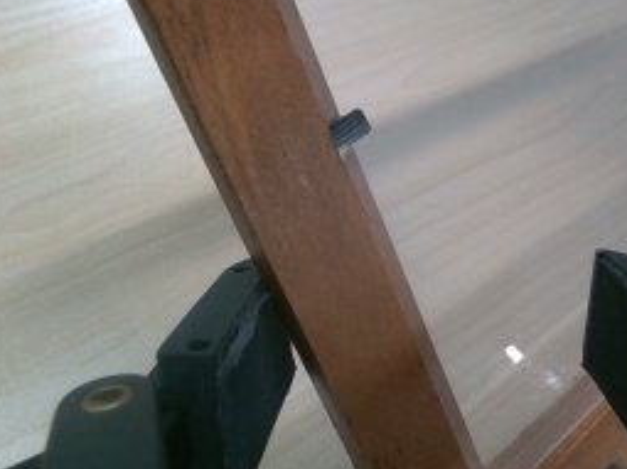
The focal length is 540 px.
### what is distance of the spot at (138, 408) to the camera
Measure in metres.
0.065 m.

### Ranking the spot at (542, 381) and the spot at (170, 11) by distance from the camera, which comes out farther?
The spot at (542, 381).

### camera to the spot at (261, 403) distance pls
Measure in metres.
0.081 m.

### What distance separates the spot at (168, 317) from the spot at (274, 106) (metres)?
0.110 m.

